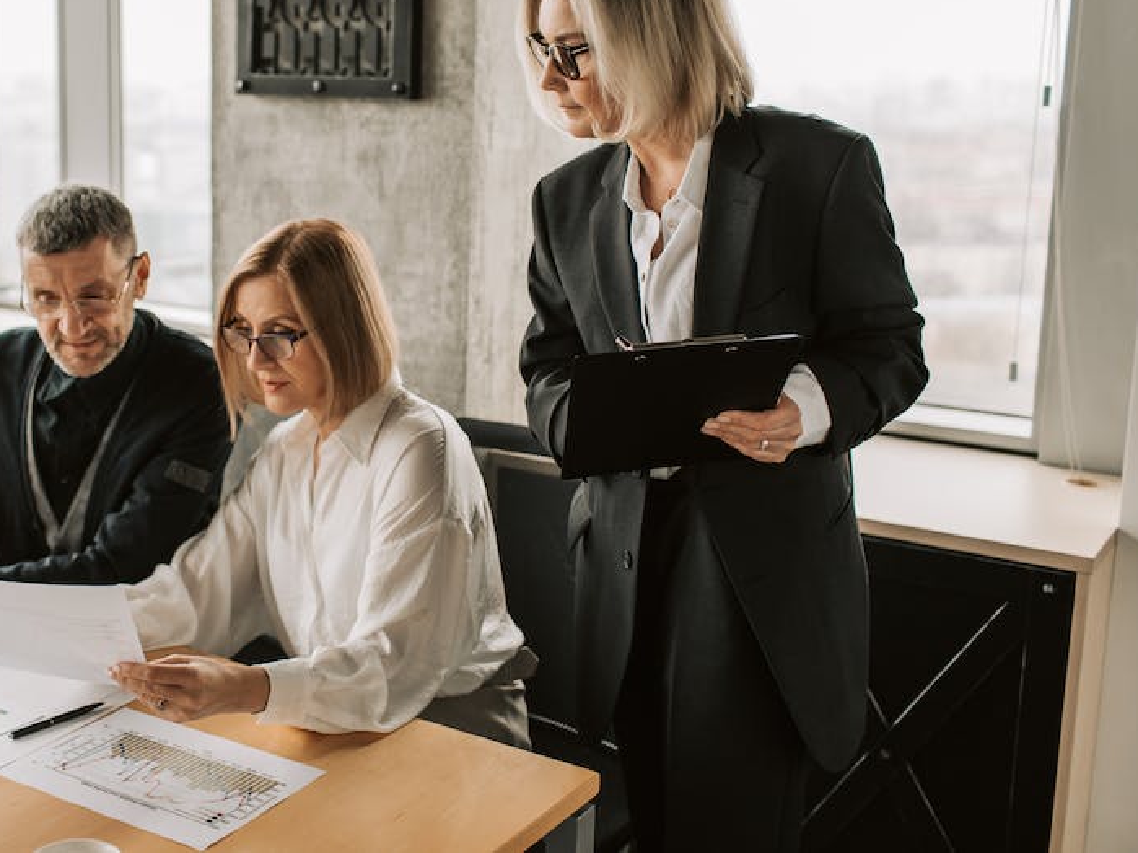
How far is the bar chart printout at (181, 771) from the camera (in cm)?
147.2
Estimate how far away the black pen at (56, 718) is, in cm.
159.0
